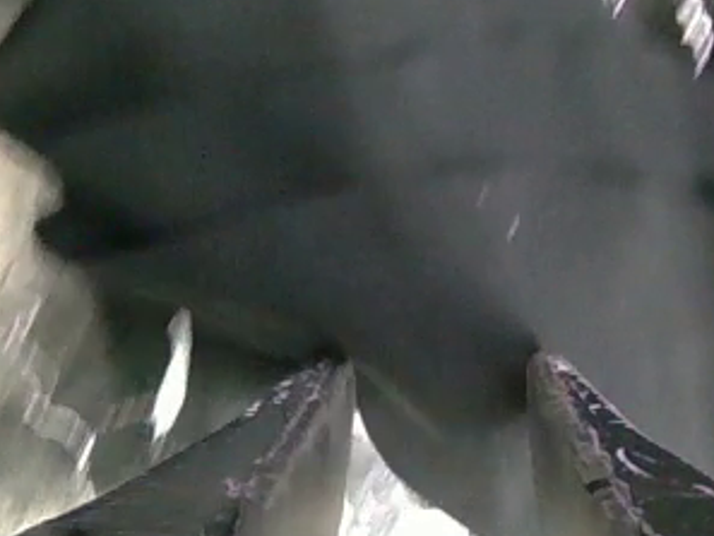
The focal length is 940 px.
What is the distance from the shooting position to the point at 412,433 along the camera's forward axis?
0.517 ft

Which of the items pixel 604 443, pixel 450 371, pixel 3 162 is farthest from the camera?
pixel 450 371

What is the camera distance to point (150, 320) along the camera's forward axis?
14.4 centimetres

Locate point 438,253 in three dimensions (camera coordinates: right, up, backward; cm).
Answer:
(1.3, 0.2, -14.7)

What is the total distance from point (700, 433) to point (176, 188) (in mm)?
106

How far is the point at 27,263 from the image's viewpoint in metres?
0.14

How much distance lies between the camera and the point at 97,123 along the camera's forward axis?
0.13 m

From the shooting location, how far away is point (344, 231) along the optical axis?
144mm

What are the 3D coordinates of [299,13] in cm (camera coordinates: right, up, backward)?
(-0.8, 3.6, -13.5)

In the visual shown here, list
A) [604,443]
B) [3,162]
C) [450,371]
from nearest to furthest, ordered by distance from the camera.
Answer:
[604,443] → [3,162] → [450,371]

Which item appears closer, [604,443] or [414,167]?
[604,443]

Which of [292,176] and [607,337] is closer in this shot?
[292,176]

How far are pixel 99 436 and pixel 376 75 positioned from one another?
0.07 meters

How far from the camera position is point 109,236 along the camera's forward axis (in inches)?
5.46

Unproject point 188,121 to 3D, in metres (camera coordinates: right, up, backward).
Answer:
(-0.024, 0.021, -0.136)

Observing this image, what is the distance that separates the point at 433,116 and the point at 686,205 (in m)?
0.05

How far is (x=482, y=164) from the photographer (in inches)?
5.77

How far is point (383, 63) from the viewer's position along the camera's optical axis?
13.9 centimetres

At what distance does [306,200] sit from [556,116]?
0.141 feet

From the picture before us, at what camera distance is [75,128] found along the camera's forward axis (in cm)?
13.4

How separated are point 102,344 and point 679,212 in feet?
0.32

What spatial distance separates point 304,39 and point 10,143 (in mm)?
43
